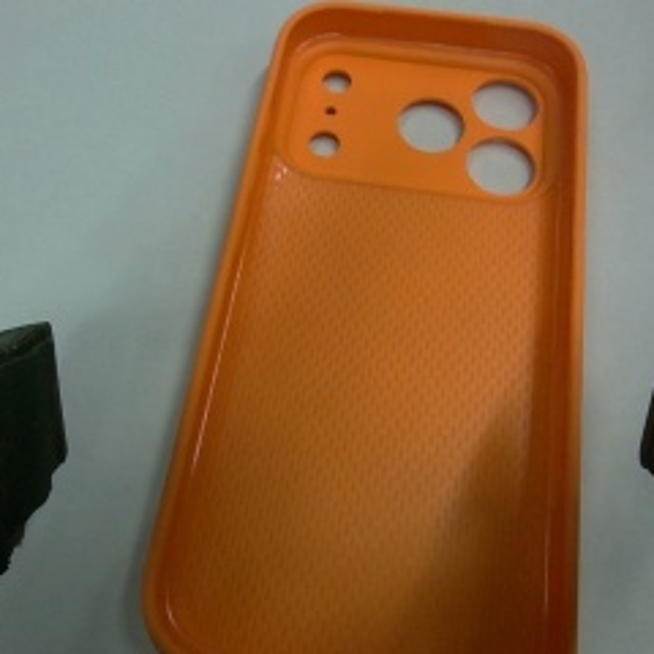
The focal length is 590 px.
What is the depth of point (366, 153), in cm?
14.6
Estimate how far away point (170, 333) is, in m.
0.132
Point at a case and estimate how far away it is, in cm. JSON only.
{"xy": [388, 396], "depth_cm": 12.4}
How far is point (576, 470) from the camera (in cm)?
11.2
